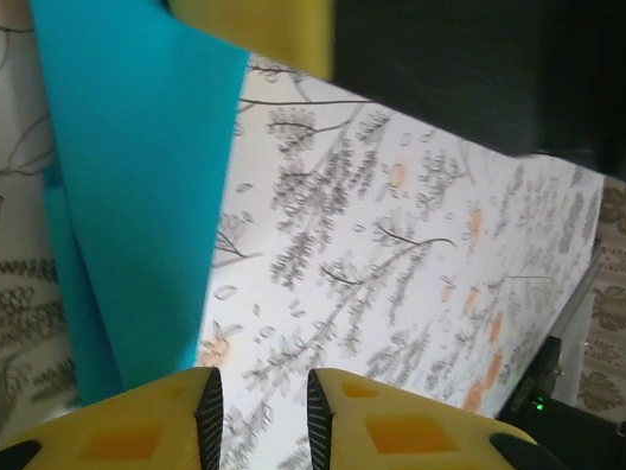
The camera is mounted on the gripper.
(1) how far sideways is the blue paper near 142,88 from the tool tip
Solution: 2.4 centimeters to the left
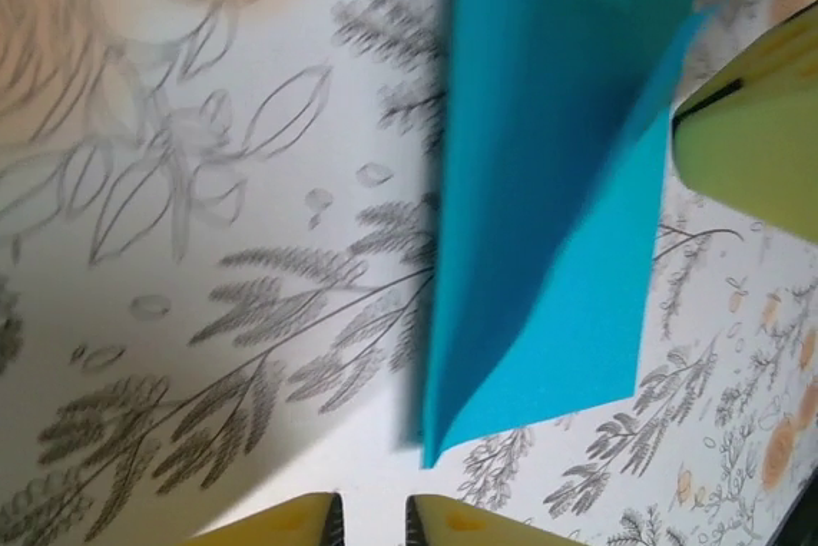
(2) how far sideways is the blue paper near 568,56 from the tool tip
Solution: 4.6 centimeters to the right
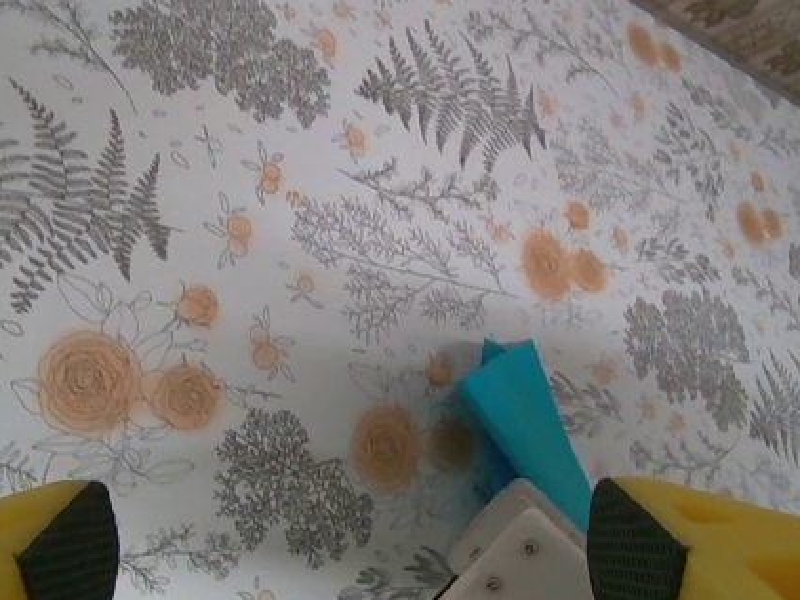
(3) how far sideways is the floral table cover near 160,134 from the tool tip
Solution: 8.5 centimeters to the left
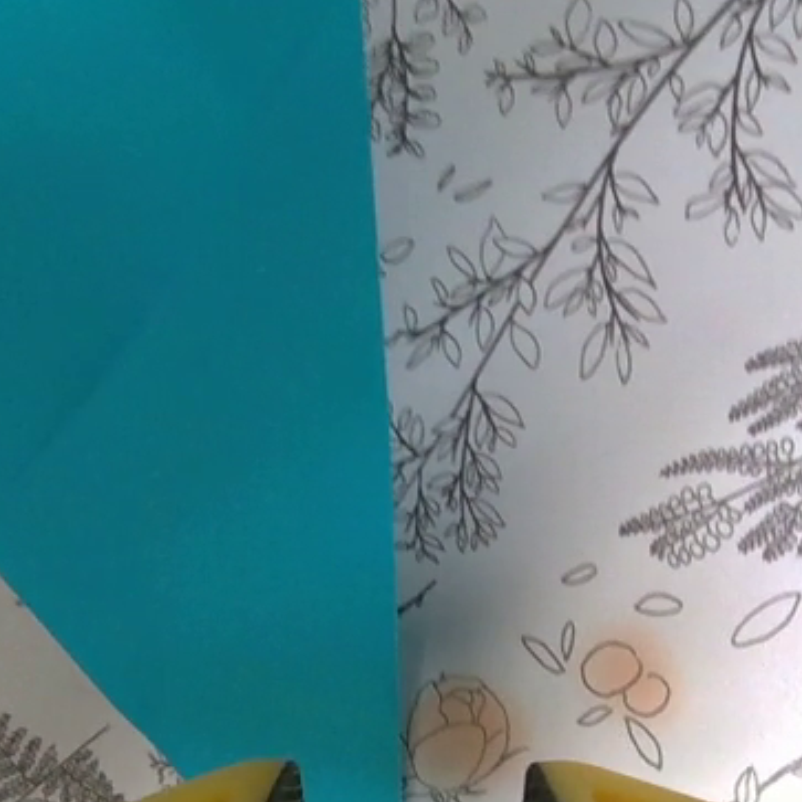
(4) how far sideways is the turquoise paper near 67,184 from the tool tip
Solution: 5.6 centimeters to the left
